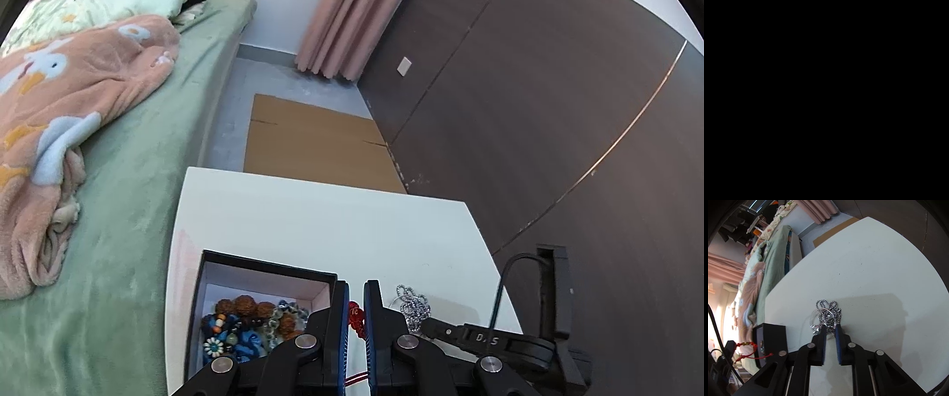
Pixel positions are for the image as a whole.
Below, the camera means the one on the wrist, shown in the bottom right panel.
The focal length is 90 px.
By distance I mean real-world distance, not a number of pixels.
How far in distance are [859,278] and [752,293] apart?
0.564 meters

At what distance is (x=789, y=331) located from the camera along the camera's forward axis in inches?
7.33

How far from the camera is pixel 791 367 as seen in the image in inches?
2.45

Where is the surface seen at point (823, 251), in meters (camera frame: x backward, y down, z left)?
(-0.187, -0.120, 0.016)

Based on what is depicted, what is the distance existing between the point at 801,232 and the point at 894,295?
5.716 ft

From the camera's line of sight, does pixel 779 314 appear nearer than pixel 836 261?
No

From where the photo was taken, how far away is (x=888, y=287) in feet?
0.338

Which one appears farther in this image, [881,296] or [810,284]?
[810,284]

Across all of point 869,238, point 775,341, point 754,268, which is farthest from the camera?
point 754,268

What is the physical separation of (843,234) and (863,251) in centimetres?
8.2

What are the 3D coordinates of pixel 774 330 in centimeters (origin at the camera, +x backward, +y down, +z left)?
(-16.7, 5.7, 12.0)

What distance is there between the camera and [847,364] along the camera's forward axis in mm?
66

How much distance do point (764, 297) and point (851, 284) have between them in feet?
1.273

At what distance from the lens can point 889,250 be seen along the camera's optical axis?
10.6cm

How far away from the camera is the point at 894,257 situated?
102 mm

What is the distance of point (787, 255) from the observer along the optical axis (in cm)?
66.6

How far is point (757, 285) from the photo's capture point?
41.4cm
